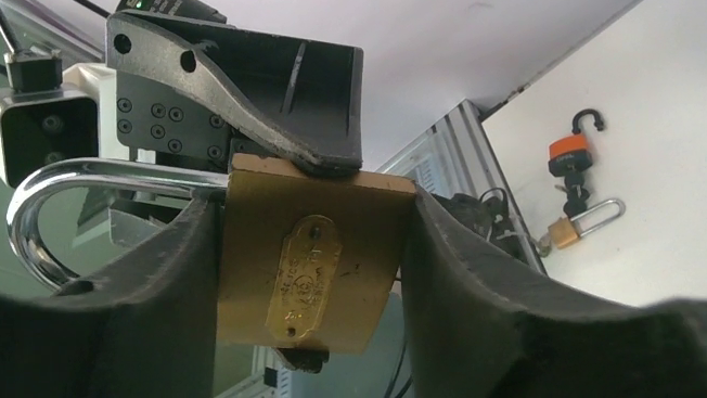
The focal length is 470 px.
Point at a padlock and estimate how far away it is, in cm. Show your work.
Pixel: (566, 232)
Opposite edges: (550, 239), (623, 203)
Apparent size = sqrt((623 - 550)^2 + (239 - 203)^2) = 81 px
Physical size: about 8.3 cm
Distance from the camera = focal length * physical size / apparent size = 470 * 8.3 / 81 = 48.2 cm
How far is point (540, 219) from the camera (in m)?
0.560
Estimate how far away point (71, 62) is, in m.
0.679
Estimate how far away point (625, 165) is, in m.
0.510
